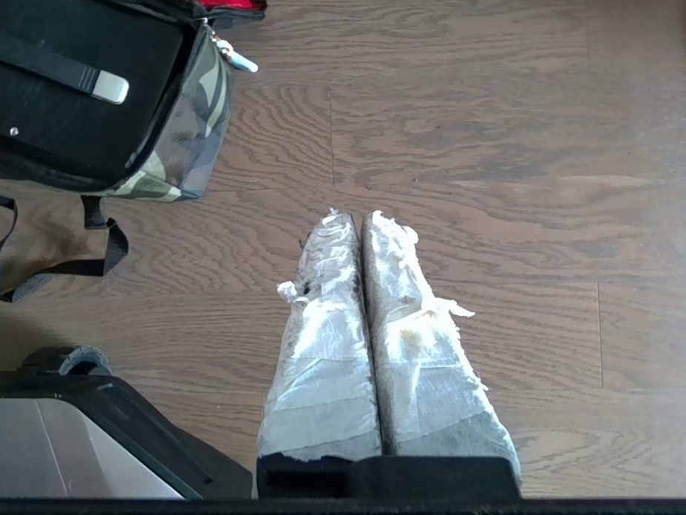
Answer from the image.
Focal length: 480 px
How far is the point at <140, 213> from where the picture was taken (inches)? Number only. 23.8
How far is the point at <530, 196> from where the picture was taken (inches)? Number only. 23.3
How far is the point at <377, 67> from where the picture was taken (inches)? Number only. 23.8
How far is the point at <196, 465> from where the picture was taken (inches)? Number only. 15.7
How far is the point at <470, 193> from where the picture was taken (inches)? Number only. 23.4
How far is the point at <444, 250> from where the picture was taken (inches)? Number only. 23.3
